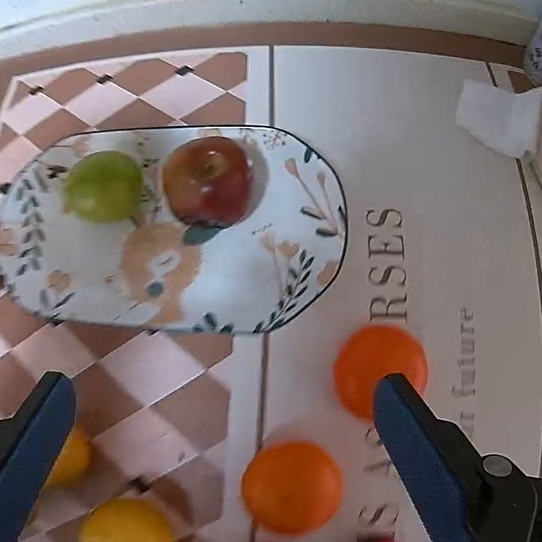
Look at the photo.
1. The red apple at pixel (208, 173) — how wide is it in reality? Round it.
Roughly 6 centimeters.
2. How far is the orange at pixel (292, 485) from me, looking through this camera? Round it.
Roughly 22 centimeters.
